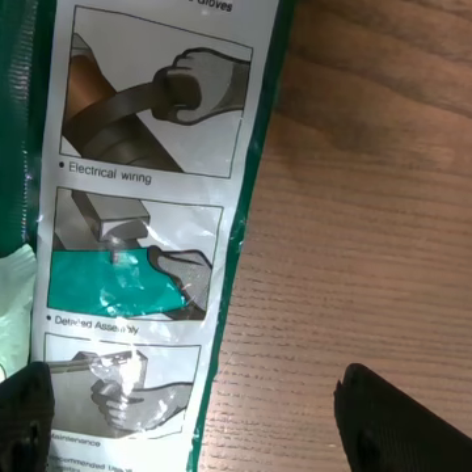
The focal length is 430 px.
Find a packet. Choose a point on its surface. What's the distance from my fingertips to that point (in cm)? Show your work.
Where the fingertips would meet: at (187, 386), depth ≈ 9.5 cm
Packet: at (167, 64), depth ≈ 11.7 cm
Ahead = object depth - fingertip depth = 11.7 - 9.5 = 2.2 cm
Right of the fingertips ≈ -0.6 cm
Down from the fingertips ≈ -8.1 cm
Distance = √(ahead² + right² + down²) = √(2.2² + (-0.6)² + (-8.1)²) = 8.4 cm
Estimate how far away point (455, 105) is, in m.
0.14
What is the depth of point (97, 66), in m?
0.11
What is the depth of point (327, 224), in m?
0.15
